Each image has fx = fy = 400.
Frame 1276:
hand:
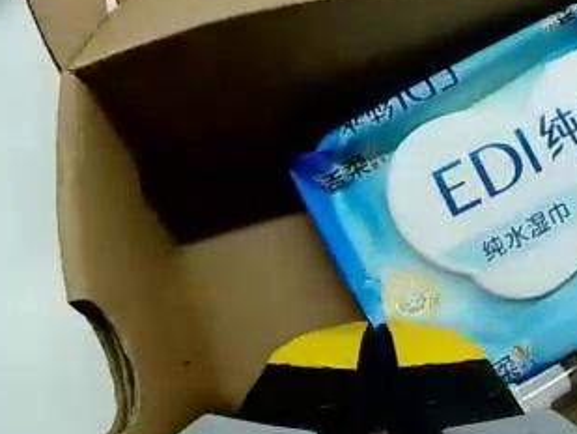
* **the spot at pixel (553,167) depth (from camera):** 109 millimeters.
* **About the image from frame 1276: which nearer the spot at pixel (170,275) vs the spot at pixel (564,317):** The spot at pixel (564,317).
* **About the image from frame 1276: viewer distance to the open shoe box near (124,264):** 99 millimeters.
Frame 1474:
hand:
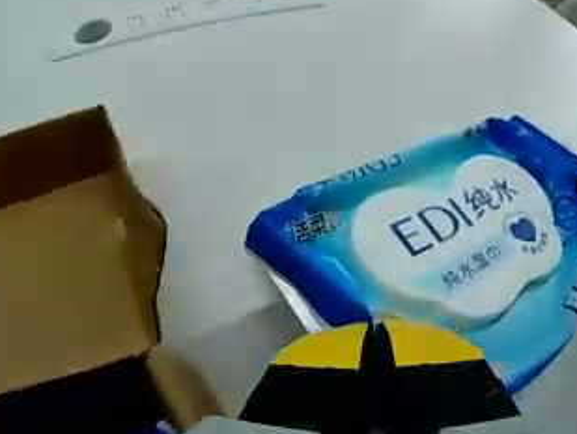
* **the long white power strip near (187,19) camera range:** 345 millimeters.
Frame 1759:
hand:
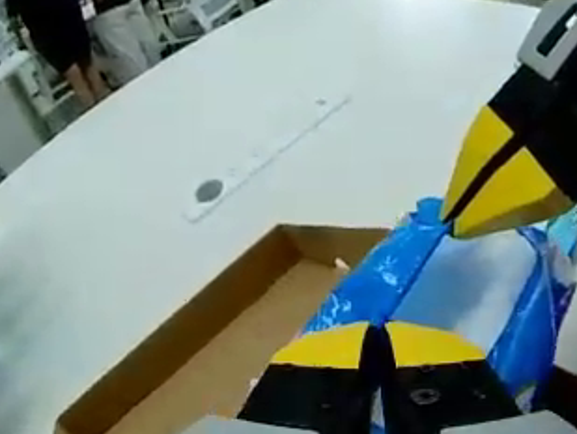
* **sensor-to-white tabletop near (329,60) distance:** 663 millimeters.
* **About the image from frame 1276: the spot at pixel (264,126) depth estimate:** 136 millimeters.
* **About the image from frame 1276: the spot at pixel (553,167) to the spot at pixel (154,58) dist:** 129 millimeters.
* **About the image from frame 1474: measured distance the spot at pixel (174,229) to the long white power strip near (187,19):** 229 millimeters.
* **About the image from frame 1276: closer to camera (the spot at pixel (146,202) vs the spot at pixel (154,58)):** The spot at pixel (154,58).
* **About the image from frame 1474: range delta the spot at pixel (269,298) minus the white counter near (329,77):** -104 millimeters.
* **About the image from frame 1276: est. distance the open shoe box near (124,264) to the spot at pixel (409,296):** 89 millimeters.
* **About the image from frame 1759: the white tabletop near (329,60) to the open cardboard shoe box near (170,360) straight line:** 554 millimeters.
